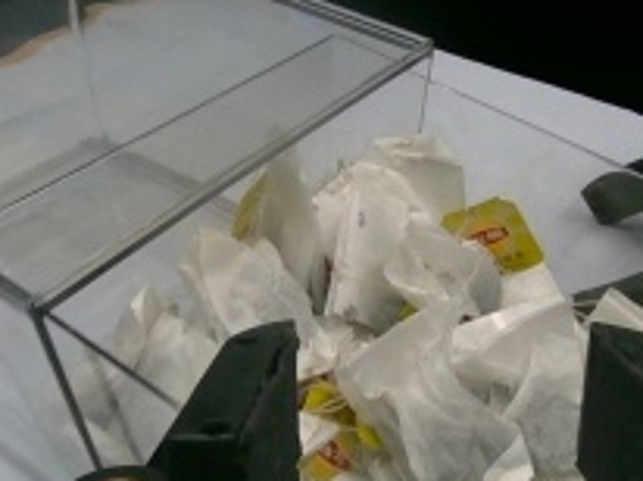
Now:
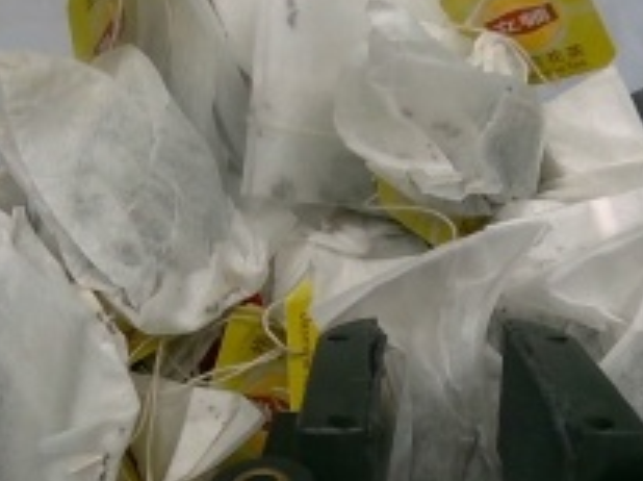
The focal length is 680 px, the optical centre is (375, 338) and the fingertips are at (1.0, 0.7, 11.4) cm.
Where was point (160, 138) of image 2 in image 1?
[279, 282]
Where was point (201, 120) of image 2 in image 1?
[301, 277]
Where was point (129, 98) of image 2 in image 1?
[261, 260]
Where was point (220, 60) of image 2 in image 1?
[315, 247]
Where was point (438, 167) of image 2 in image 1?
[442, 297]
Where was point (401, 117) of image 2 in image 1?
[422, 268]
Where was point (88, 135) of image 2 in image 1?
[238, 276]
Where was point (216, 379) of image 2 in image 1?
[307, 411]
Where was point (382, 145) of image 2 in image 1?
[411, 282]
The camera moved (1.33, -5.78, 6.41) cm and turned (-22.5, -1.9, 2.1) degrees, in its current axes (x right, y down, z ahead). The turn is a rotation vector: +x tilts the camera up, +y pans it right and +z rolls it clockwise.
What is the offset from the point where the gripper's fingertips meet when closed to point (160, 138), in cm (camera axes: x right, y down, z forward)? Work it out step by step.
Match in image 1: (279, 282)
Lens distortion: small
Corrected for the turn = (279, 282) rotated by (22.5, 1.9, -2.1) degrees = (285, -7)
Disparity in y = -7 - 138 = -145 px
Pixels from centre = -7 - 338 = -345 px
Depth = (focal length * move down - pixels from centre * move ahead) / disparity = (680 * (-5.78) - (-345) * 6.41) / (-145) = (-3930.4 - (-2211.45)) / (-145) = -1718.95 / (-145) = 11.9 cm
Right of the camera = (x - centre x) * depth / focal length = (160 - 375) * 11.9 / 680 = -3.8 cm
Down from the camera = (y - centre y) * depth / focal length = (138 - 338) * 11.9 / 680 = -3.5 cm
Offset = (right, down, depth) - fingertips = (-3.8, -3.5, 11.9) - (1.0, 0.7, 11.4) = (-4.8, -4.2, 0.5) cm
Between the fingers? no
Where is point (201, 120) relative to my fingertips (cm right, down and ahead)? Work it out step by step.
Match in image 1: (301, 277)
Lens distortion: small
Corrected for the turn = (301, 277) rotated by (22.5, 1.9, -2.1) degrees = (309, -14)
Disparity in y = -14 - 120 = -134 px
Pixels from centre = -14 - 338 = -352 px
Depth = (focal length * move down - pixels from centre * move ahead) / disparity = (680 * (-5.78) - (-352) * 6.41) / (-134) = (-3930.4 - (-2256.32)) / (-134) = -1674.08 / (-134) = 12.5 cm
Right of the camera = (x - centre x) * depth / focal length = (201 - 375) * 12.5 / 680 = -3.2 cm
Down from the camera = (y - centre y) * depth / focal length = (120 - 338) * 12.5 / 680 = -4.0 cm
Offset = (right, down, depth) - fingertips = (-3.2, -4.0, 12.5) - (1.0, 0.7, 11.4) = (-4.2, -4.7, 1.1) cm
Between the fingers? no
